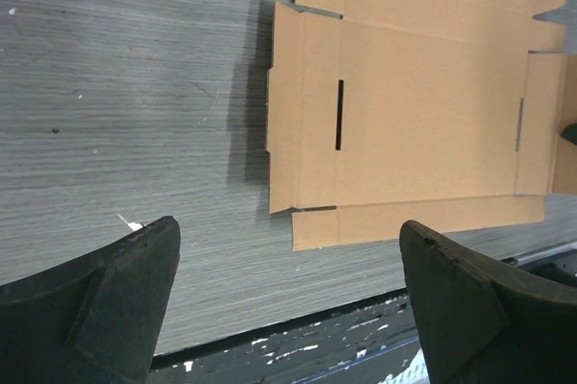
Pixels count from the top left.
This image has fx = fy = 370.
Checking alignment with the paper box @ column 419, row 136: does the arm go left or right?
right

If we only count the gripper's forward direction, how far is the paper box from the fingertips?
14.2 centimeters

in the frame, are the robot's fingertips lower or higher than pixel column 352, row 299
higher

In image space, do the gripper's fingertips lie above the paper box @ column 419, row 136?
no

